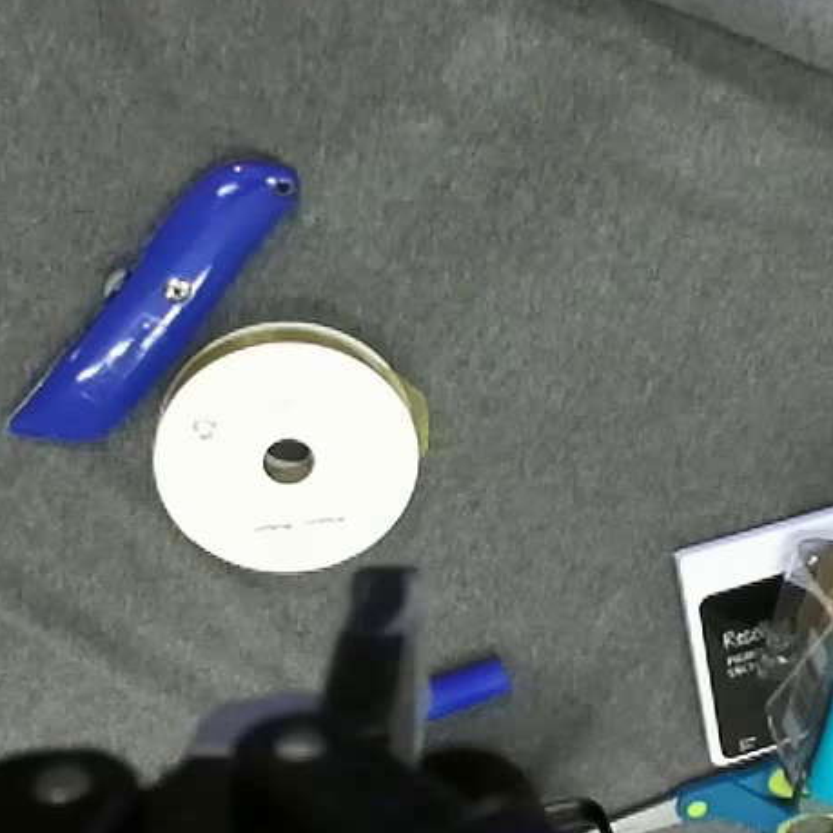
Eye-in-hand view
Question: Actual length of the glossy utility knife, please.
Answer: about 13.6 centimeters

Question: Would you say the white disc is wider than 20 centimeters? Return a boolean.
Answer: false

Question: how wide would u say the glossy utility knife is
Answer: about 3.2 centimeters

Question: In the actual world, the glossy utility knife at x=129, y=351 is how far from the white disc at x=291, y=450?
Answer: about 7.2 centimeters

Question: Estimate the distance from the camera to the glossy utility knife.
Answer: about 49.1 centimeters

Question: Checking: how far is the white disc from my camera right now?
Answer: about 52.3 centimeters

